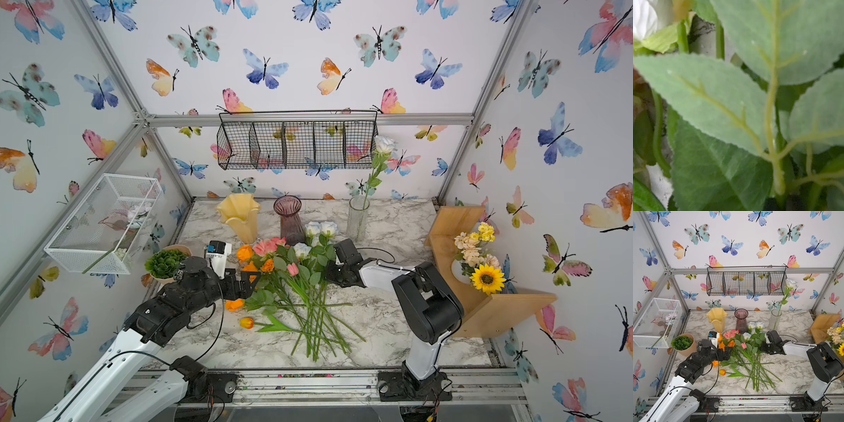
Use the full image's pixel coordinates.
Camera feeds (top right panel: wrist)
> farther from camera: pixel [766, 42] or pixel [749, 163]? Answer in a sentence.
I think pixel [749, 163].
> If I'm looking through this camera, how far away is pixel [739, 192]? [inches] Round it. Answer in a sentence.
Its depth is about 4 inches.
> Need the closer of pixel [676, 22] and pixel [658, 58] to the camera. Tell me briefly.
Pixel [658, 58], it seems.
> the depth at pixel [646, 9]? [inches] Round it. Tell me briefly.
Maybe 4 inches.
